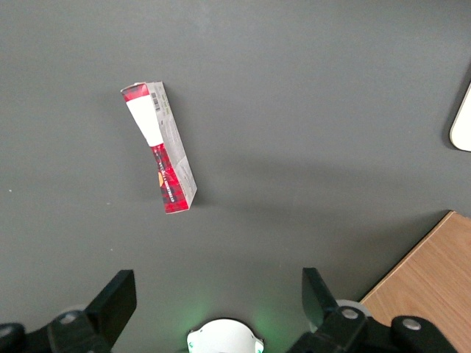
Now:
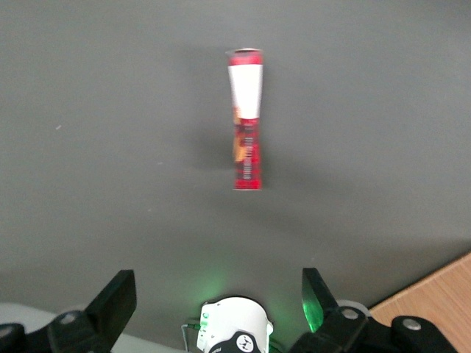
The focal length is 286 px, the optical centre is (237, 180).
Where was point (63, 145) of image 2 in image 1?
[19, 206]
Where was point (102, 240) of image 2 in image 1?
[77, 287]
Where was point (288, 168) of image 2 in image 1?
[226, 181]
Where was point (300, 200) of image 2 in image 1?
[248, 210]
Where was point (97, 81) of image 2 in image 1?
[33, 141]
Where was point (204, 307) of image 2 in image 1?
[189, 336]
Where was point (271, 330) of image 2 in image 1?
[262, 348]
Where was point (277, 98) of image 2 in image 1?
[194, 120]
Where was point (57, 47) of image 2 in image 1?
out of view
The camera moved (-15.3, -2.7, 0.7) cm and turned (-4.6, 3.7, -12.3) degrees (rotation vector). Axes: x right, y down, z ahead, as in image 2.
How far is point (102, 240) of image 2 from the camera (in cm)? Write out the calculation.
In image 1: (77, 287)
Lens distortion: small
With the camera's turn undone = (77, 287) rotated by (4.6, -3.7, 12.3) degrees = (38, 227)
Disparity in x = 38 - 102 = -64 px
Pixels from centre = 38 - 237 = -199 px
Depth = (focal length · move right - pixels from centre · move ahead) / disparity = (286 · (-15.3) - (-199) · 0.7) / (-64) = (-4375.8 - (-139.3)) / (-64) = -4236.5 / (-64) = 66.2 cm
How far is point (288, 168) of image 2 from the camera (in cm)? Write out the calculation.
In image 1: (226, 181)
Lens distortion: small
With the camera's turn undone = (226, 181) rotated by (4.6, -3.7, 12.3) degrees = (210, 154)
Disparity in x = 210 - 288 = -78 px
Pixels from centre = 210 - 237 = -27 px
Depth = (focal length · move right - pixels from centre · move ahead) / disparity = (286 · (-15.3) - (-27) · 0.7) / (-78) = (-4375.8 - (-18.9)) / (-78) = -4356.9 / (-78) = 55.9 cm
